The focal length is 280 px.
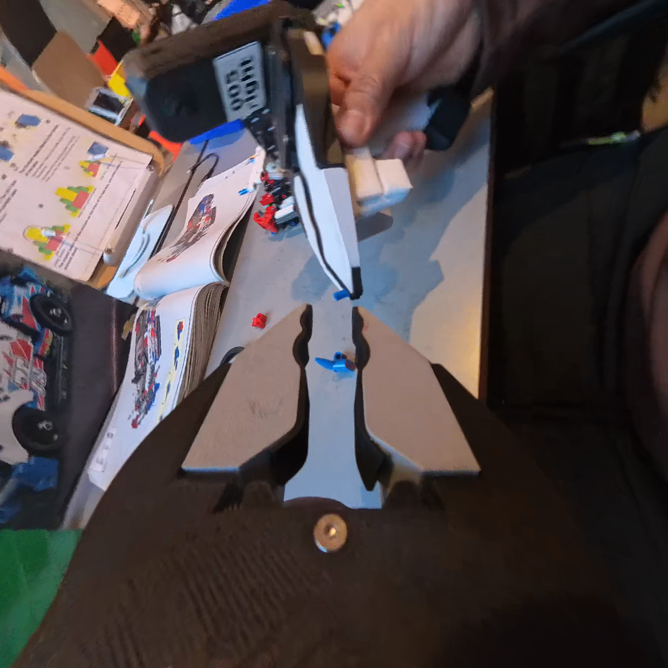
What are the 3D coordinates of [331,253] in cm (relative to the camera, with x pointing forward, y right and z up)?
(15.8, -0.1, 4.5)

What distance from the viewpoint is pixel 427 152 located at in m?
0.259

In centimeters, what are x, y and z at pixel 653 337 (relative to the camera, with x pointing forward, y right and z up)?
(15.7, 17.6, -0.2)

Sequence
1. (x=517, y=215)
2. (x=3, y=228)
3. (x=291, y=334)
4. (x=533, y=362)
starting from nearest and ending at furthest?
1. (x=291, y=334)
2. (x=533, y=362)
3. (x=517, y=215)
4. (x=3, y=228)

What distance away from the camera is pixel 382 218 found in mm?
261

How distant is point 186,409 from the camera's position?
78 mm

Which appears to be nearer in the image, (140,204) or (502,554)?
(502,554)

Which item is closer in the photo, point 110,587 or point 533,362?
point 110,587

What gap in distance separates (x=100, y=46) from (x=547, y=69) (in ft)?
15.530

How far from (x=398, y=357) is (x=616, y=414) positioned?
201mm

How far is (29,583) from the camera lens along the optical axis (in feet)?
0.727

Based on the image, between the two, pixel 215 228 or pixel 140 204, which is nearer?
pixel 215 228

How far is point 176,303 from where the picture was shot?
14.17 inches

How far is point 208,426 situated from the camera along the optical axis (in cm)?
7.3

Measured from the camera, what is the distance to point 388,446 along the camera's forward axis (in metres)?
0.068

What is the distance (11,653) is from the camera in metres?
0.168

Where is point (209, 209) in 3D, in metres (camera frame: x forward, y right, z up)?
(0.496, -0.218, 0.219)

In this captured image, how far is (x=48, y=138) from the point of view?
487 millimetres

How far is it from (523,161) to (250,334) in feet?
2.881

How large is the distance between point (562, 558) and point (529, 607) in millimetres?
14

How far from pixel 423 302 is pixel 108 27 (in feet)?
16.302

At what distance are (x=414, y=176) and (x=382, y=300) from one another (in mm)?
125

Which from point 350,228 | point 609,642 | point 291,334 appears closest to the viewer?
point 609,642
